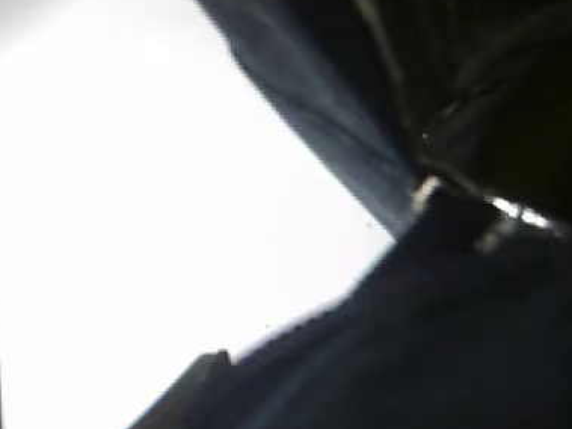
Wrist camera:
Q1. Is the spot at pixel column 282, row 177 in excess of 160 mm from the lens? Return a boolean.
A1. true

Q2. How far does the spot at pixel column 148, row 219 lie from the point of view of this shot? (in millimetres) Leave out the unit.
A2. 265

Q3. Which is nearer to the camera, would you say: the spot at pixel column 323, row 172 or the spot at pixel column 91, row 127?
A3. spot at pixel column 323, row 172

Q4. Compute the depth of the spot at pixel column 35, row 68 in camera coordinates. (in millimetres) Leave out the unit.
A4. 361

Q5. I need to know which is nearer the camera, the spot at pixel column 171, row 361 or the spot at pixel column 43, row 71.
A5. spot at pixel column 171, row 361

